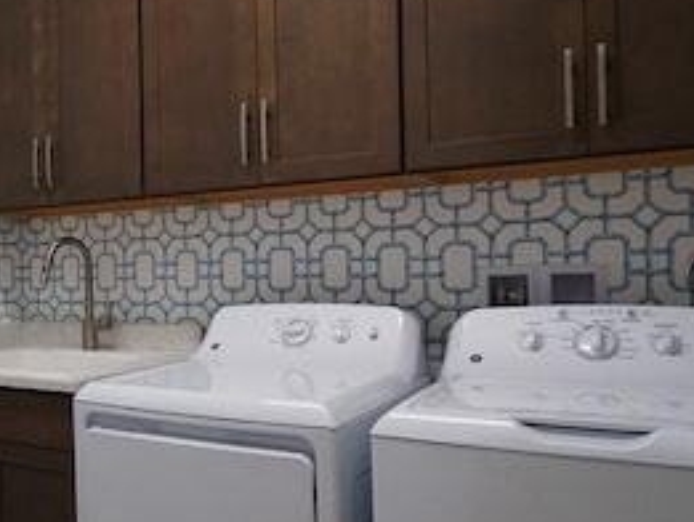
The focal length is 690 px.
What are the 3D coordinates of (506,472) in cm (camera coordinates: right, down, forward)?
(23, 33, 119)

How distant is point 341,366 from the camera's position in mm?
1789

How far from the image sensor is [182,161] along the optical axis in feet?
6.06

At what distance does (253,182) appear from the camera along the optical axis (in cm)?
178

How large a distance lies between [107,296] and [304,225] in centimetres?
77

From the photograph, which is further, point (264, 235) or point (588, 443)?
point (264, 235)

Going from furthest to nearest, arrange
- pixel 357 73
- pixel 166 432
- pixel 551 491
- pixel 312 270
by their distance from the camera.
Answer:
1. pixel 312 270
2. pixel 357 73
3. pixel 166 432
4. pixel 551 491

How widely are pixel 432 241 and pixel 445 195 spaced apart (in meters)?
0.12

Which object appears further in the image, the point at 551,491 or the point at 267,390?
the point at 267,390

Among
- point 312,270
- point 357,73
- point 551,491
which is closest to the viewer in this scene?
point 551,491

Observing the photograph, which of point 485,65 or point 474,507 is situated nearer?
point 474,507

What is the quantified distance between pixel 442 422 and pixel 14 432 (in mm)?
1170

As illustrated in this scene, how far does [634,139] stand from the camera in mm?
1526

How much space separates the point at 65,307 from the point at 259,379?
3.73 ft

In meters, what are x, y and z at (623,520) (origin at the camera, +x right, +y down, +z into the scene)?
(0.38, 0.38, 1.15)

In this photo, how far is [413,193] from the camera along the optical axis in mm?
1972

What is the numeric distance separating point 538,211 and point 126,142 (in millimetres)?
1094

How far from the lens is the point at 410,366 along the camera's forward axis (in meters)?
1.77

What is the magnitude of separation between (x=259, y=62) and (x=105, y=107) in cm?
50

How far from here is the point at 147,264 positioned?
226 cm

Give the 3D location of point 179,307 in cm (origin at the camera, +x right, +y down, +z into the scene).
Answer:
(-56, 15, 222)

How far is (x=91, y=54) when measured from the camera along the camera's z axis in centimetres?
193

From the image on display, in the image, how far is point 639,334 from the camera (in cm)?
162
